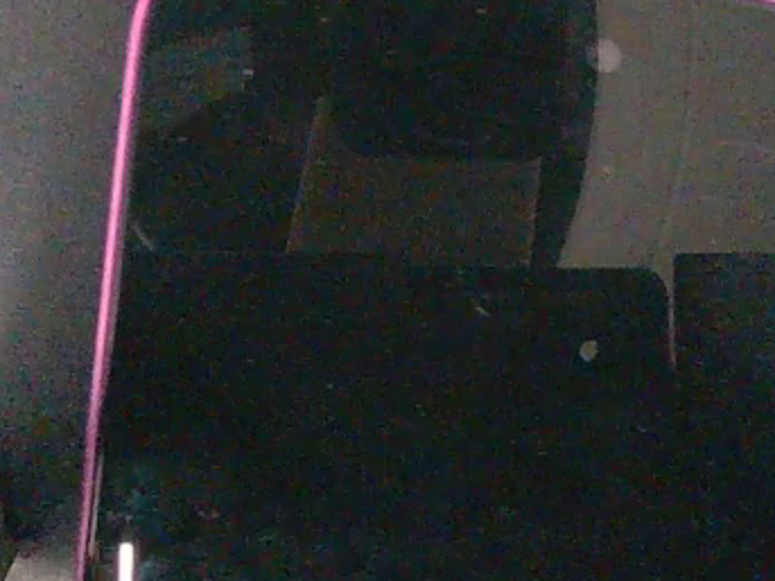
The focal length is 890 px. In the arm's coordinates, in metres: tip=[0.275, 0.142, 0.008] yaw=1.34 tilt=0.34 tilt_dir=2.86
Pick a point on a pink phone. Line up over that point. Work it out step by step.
Pink phone: at (486, 317)
Spot straight below the gripper: (391, 491)
Offset right in the image ≈ 0.010 m
Offset up in the image ≈ 0.021 m
Image right, in the arm's axes = (cos(yaw), sin(yaw)) = (cos(1.34), sin(1.34)) = (0.229, 0.973)
Image up, in the arm's axes = (-sin(yaw), cos(yaw)) = (-0.973, 0.229)
Move = offset right × image right + offset up × image up = 0.010 × (0.229, 0.973) + 0.021 × (-0.973, 0.229) = (-0.018, 0.015) m
Target = tip + move = (0.275, 0.142) + (-0.018, 0.015) = (0.257, 0.157) m
Length of the move = √((-0.018)² + 0.015²) = 0.023 m
Lined up before the move (within 0.02 m)? 0.023 ≥ 0.02, so no
